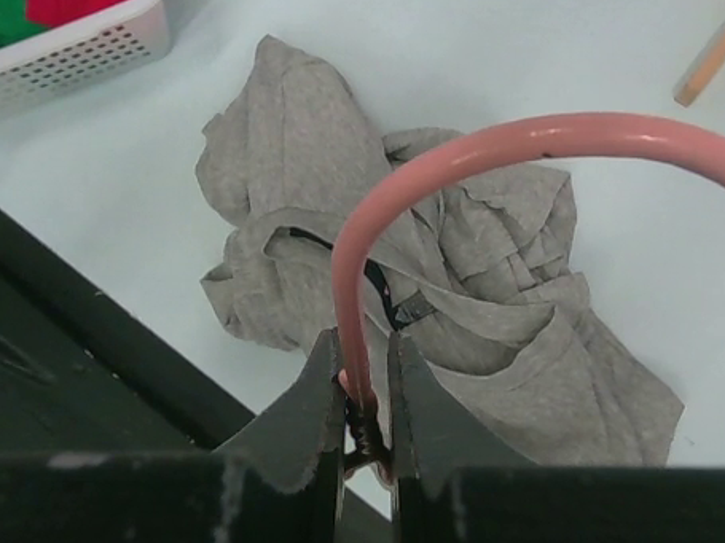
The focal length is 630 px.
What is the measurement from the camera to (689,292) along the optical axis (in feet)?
1.448

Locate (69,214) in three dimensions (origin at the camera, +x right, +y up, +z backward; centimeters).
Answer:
(-23.9, 4.7, -51.0)

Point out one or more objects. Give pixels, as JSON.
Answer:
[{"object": "hanger", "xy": [561, 136]}]

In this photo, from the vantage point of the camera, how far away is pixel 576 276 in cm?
41.4

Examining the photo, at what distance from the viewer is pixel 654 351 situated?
0.434 m

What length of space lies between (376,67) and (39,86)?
271 mm

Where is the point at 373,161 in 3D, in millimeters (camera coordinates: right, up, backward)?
(7, 72, -408)

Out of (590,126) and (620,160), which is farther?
(620,160)

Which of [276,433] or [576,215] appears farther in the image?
[576,215]

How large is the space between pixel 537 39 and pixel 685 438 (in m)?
0.326

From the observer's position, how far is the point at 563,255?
1.414ft

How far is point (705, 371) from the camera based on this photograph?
42.7 cm

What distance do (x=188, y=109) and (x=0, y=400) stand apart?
270 millimetres

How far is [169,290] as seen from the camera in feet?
1.590

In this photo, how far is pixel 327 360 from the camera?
11.8 cm

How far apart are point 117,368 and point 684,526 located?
0.491 meters

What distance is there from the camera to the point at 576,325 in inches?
16.55

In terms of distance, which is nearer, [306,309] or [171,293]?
[306,309]
